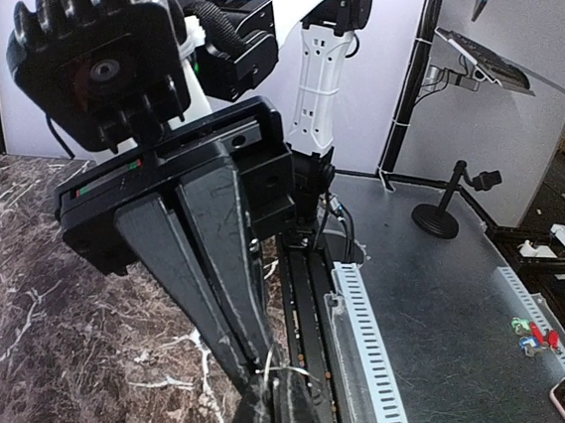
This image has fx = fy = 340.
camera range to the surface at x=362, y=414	32.2 cm
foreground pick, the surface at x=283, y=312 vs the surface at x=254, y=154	the surface at x=254, y=154
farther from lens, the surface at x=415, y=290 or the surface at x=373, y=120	the surface at x=373, y=120
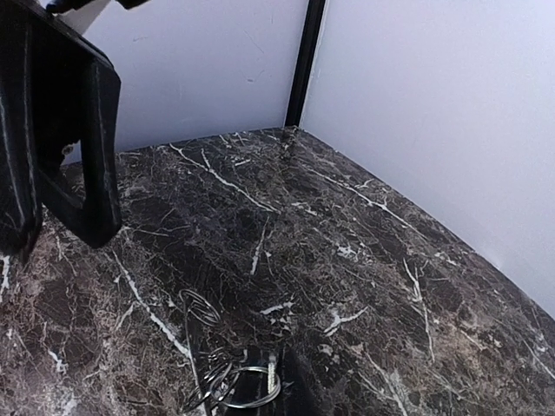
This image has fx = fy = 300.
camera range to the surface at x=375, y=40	56.0 cm
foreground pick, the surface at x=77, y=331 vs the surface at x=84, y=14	the surface at x=84, y=14
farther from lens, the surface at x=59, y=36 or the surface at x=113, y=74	the surface at x=113, y=74
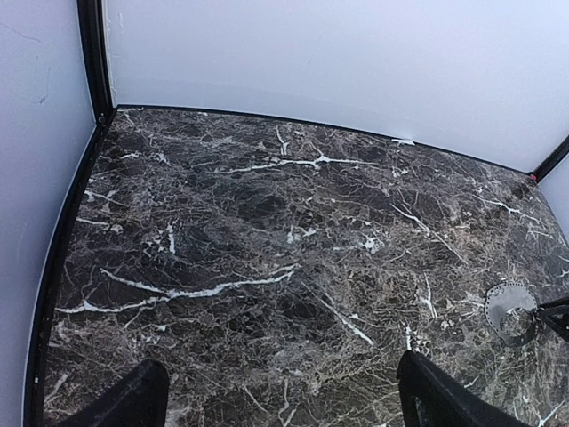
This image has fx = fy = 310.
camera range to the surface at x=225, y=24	39.7 cm
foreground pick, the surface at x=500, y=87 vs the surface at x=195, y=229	the surface at x=195, y=229
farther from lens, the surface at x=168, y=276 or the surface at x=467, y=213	the surface at x=467, y=213
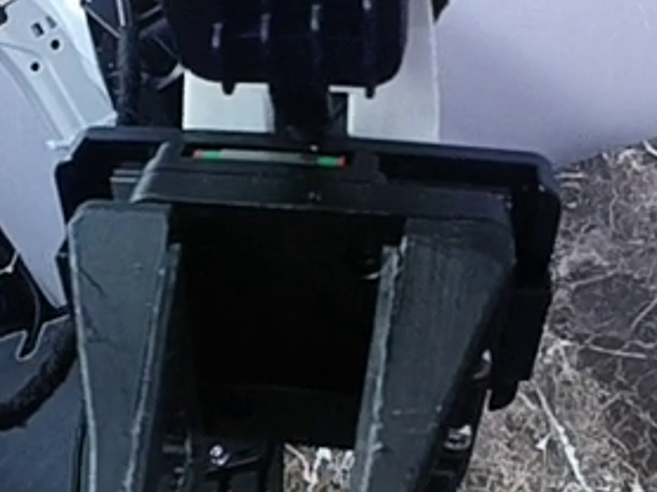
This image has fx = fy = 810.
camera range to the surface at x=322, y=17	11.1 cm
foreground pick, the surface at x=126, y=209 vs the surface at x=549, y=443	the surface at x=126, y=209
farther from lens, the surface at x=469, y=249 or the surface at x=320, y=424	the surface at x=320, y=424
